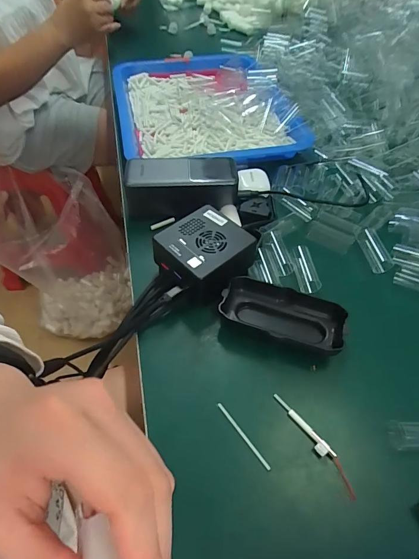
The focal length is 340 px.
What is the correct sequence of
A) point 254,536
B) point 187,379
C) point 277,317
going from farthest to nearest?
1. point 277,317
2. point 187,379
3. point 254,536

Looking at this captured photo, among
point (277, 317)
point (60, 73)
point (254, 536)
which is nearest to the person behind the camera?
point (254, 536)

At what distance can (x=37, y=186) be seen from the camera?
0.96 meters

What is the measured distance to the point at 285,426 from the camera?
27.3cm

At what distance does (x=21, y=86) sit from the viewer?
70.0 cm

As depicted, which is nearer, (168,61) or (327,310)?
(327,310)

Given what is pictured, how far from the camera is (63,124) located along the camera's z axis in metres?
0.94

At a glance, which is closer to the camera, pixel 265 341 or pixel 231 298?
pixel 265 341

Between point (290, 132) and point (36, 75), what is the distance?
21.78 inches

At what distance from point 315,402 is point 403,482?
0.08 meters

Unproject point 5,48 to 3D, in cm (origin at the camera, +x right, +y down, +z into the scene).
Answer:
(-40.9, -46.1, 69.2)

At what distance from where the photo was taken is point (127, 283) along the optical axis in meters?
1.13

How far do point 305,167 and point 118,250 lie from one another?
0.81 m

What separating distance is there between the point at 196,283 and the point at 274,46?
593 millimetres

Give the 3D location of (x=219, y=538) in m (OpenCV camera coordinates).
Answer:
(0.007, 0.178, 0.233)

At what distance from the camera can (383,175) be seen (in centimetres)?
44.5

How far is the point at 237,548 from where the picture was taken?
22.8cm

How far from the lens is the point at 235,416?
0.28 m

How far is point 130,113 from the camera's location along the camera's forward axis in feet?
1.78

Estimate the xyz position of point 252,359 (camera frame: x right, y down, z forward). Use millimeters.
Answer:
(39, 72, 310)

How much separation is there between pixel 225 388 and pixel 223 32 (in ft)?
2.59

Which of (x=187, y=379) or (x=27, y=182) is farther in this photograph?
(x=27, y=182)

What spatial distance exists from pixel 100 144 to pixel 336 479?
0.93 m
